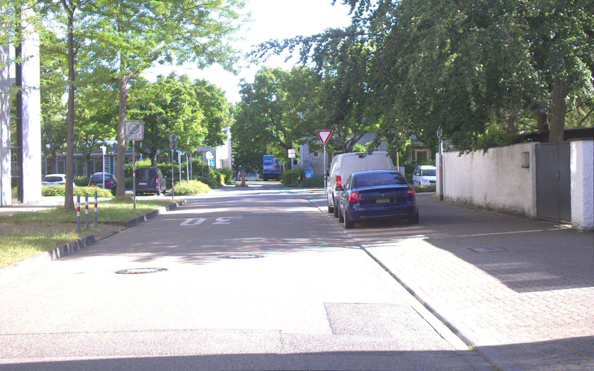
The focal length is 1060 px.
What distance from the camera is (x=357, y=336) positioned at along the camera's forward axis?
980cm

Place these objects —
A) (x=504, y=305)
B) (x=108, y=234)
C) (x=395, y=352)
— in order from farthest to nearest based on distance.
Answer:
(x=108, y=234), (x=504, y=305), (x=395, y=352)

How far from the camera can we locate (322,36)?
23428mm

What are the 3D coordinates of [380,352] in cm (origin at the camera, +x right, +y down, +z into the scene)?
(72, 142, 889)

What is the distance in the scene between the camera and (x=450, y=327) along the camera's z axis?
10.4 metres

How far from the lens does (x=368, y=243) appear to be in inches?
833

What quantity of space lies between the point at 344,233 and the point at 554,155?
5.14 metres

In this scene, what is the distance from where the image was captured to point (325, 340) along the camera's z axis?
31.2ft

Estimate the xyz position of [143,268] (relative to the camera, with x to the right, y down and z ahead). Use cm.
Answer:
(-233, 133, 1629)

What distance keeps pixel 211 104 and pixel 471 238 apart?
56254mm

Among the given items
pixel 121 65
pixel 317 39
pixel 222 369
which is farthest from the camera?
pixel 121 65

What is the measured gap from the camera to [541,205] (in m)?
25.1

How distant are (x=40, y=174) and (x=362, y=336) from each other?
3819 centimetres

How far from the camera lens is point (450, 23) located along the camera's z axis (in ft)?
70.8

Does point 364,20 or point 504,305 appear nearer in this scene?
point 504,305

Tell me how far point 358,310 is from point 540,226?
1300 cm

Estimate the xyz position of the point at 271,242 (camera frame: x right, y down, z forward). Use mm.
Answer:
(-479, 1228, 21612)

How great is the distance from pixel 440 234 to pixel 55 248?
8314 mm

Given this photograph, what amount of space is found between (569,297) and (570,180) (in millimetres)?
11484

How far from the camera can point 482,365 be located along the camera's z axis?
8.39 m

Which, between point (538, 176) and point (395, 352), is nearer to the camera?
point (395, 352)

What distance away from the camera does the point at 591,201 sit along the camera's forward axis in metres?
21.0

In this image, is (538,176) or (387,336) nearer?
(387,336)
